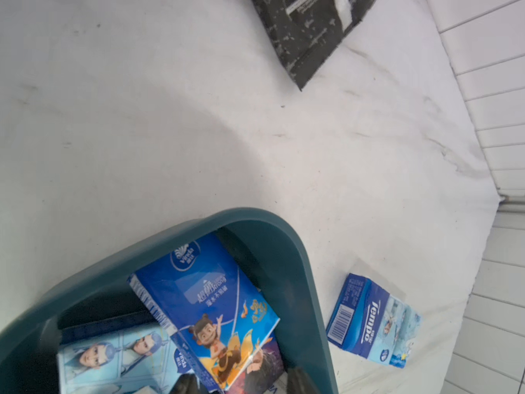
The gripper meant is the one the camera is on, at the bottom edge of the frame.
Input: In its own camera frame, must the tool tip rise or drop to point straight at the black pouch?
Output: up
Input: how far left or right do the fingers have to go to be in line with the black pouch
I need it in cm. Just the number. Use signs: + is right.
Output: 5.3
